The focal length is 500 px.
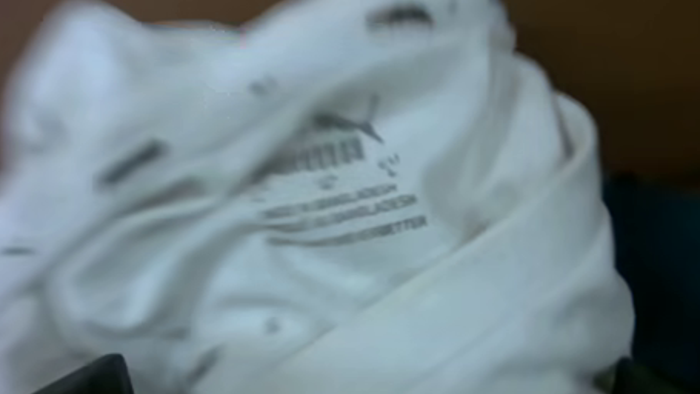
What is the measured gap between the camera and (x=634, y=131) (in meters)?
0.23

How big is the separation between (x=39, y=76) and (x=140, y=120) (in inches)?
1.06

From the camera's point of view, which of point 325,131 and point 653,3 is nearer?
point 325,131

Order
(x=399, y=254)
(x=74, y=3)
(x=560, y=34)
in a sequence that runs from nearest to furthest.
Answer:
(x=399, y=254)
(x=74, y=3)
(x=560, y=34)

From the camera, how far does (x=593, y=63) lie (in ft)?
0.64

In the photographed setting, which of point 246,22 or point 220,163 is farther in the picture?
point 246,22

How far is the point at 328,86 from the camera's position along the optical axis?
0.10 metres

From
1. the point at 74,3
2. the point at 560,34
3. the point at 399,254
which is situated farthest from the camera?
the point at 560,34

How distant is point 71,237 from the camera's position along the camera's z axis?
104 millimetres

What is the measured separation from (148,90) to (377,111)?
0.05 m

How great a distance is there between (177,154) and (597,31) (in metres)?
0.16

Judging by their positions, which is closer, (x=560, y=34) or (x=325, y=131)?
(x=325, y=131)

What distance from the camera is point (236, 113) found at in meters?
0.10

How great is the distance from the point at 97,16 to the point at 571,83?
0.17 meters

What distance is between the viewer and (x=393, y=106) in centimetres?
10.5

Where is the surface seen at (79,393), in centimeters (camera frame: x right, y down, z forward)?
(-4.2, 3.1, 8.0)

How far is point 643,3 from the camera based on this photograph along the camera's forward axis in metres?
0.18

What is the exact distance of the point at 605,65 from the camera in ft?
0.65

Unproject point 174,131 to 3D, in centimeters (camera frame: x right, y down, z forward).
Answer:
(-3.6, -1.3, 10.5)

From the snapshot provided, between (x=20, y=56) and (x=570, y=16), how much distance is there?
7.59 inches

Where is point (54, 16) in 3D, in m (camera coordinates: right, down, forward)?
(-0.093, -0.057, 0.164)

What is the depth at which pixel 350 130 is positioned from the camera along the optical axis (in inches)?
4.11

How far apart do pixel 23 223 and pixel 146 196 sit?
0.086 feet
